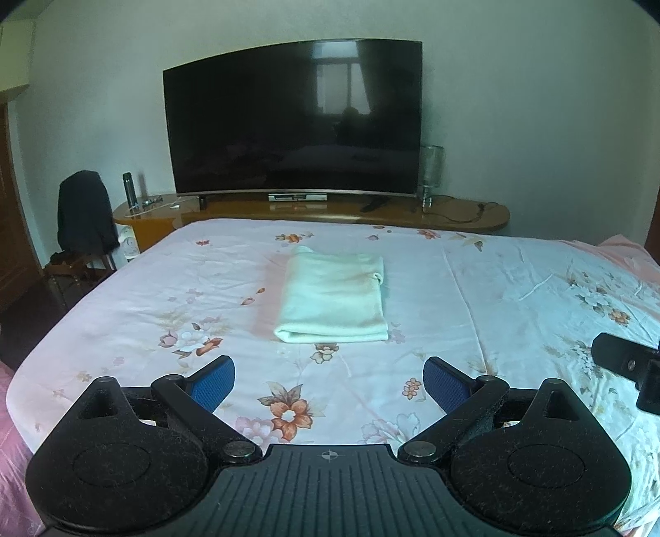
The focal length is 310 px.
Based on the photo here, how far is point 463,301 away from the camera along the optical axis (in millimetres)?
589

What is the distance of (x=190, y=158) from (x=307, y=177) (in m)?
0.594

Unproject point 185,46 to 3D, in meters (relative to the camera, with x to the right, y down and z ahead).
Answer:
(-0.812, -1.337, 1.201)

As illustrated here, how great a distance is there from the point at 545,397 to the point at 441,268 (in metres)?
0.667

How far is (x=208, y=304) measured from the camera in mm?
577

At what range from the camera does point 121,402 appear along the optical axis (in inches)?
2.74

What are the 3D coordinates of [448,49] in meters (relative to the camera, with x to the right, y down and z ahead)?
(0.574, -1.136, 1.090)

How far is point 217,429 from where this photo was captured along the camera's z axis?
68mm

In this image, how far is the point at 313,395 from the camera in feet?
1.349

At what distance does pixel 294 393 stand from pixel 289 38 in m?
1.583

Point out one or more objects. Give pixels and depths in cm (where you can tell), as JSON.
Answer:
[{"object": "pale mint-white garment", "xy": [334, 300], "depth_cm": 58.6}, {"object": "glass lamp", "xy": [430, 174]}, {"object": "low wooden console", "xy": [453, 210], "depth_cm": 131.5}, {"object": "large dark TV", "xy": [294, 119], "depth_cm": 117.3}, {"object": "floral bedsheet", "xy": [474, 290], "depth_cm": 62.1}, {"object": "dark garment", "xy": [84, 218], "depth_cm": 163.0}]

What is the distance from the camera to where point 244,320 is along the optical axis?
1.775 ft

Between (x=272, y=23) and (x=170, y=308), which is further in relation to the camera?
(x=272, y=23)

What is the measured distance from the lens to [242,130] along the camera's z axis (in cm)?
121.7

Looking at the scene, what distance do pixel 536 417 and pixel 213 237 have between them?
886 millimetres

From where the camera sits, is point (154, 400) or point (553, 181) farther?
point (553, 181)

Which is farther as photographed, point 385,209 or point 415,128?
point 385,209

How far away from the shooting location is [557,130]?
3.797ft
